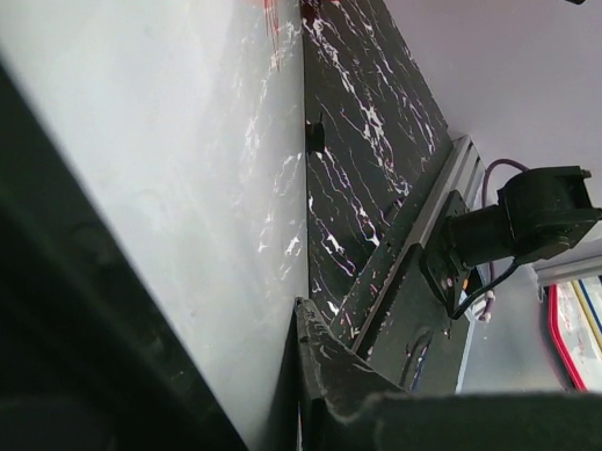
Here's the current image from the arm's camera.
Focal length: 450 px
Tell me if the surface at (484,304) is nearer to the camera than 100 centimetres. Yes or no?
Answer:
Yes.
